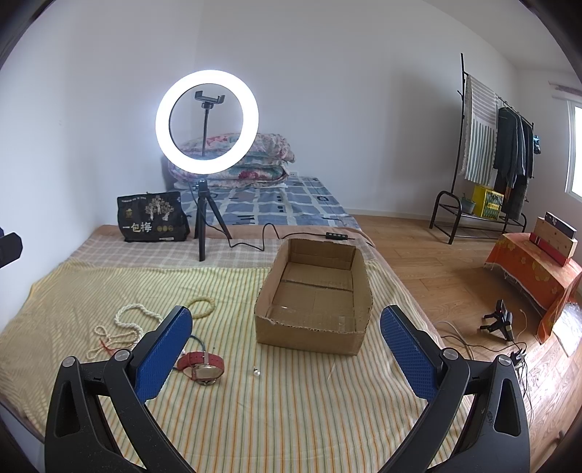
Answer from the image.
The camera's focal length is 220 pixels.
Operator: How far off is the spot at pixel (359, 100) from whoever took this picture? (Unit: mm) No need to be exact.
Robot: 1456 millimeters
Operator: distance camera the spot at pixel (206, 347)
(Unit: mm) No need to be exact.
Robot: 307 millimeters
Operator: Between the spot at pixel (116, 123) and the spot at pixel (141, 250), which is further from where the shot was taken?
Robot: The spot at pixel (116, 123)
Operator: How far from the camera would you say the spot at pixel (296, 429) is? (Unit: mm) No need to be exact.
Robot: 200 millimeters
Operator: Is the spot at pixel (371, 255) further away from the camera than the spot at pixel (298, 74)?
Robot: No
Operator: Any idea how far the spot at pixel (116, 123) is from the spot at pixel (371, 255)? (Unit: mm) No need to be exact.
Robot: 1084 millimeters
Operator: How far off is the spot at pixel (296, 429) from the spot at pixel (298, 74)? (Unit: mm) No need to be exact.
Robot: 1900 millimeters
